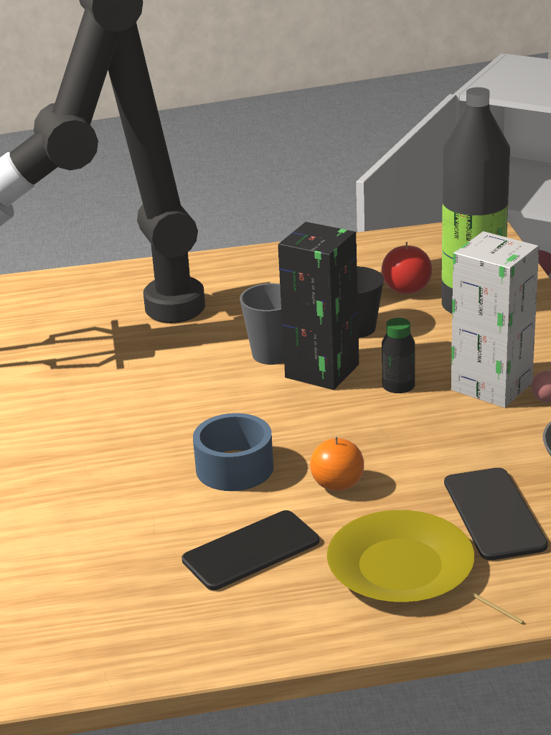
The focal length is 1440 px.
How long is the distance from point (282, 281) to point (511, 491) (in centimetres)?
39.9

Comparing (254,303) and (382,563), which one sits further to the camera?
(254,303)

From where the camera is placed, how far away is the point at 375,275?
196.3cm

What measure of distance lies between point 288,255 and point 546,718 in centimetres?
119.2

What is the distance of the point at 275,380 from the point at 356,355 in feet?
0.37

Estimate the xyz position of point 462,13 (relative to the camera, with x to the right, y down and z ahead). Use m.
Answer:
(0.702, -1.327, 5.417)

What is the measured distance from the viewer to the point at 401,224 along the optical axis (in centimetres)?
262.2

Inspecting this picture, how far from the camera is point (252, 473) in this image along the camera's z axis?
1663mm

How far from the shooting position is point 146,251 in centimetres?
426.7

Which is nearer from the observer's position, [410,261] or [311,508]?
[311,508]

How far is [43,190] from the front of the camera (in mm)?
4691

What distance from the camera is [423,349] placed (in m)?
1.93

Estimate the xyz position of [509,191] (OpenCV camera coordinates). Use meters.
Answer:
(0.469, -0.353, 2.891)

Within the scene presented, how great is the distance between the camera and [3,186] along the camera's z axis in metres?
1.81

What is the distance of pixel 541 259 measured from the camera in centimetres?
306.1

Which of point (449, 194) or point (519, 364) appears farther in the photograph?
point (449, 194)

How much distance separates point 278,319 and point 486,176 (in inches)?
13.05

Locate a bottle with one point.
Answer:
(473,183)
